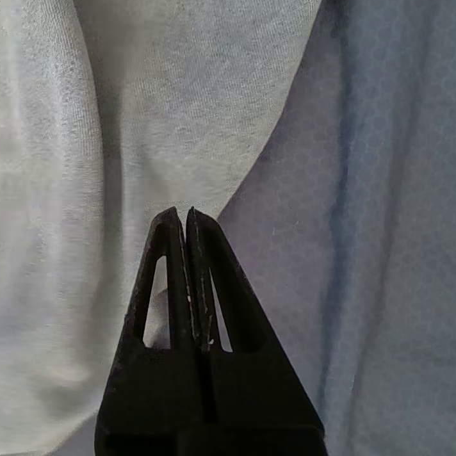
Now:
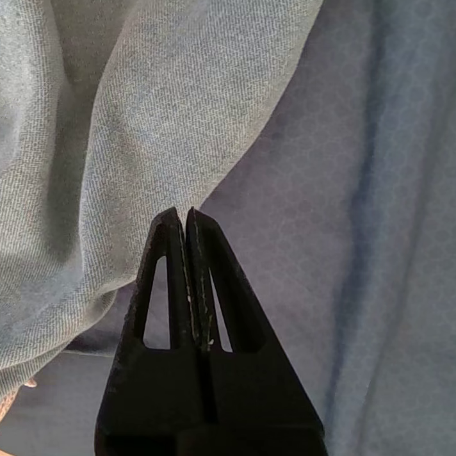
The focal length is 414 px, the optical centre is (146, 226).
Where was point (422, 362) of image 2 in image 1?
[402, 359]
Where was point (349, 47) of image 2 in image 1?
[322, 83]
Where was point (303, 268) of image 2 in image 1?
[292, 274]
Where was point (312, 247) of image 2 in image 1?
[299, 255]
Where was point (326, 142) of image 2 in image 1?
[307, 163]
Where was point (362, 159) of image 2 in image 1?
[338, 178]
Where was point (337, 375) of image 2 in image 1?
[326, 372]
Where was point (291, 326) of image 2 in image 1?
[283, 327]
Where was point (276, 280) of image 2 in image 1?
[269, 285]
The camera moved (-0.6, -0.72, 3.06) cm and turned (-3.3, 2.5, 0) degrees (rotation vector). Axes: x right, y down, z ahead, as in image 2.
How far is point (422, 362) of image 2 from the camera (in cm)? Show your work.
Match in image 1: (402, 359)
Lens distortion: small
Corrected for the turn = (402, 359) rotated by (3.3, -2.5, 0) degrees = (374, 330)
Shift in x = 374 - 422 = -48 px
Pixels from centre = 374 - 146 = 228 px
Depth = (focal length * move right - pixels from centre * move ahead) / shift = (414 * (-0.6) - 228 * 3.06) / (-48) = (-248.4 - 697.68) / (-48) = -946.08 / (-48) = 19.7 cm
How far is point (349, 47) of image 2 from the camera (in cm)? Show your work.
Match in image 1: (322, 83)
Lens distortion: small
Corrected for the turn = (322, 83) rotated by (3.3, -2.5, 0) degrees = (305, 59)
Shift in x = 305 - 349 = -44 px
Pixels from centre = 305 - 146 = 159 px
Depth = (focal length * move right - pixels from centre * move ahead) / shift = (414 * (-0.6) - 159 * 3.06) / (-44) = (-248.4 - 486.54) / (-44) = -734.94 / (-44) = 16.7 cm
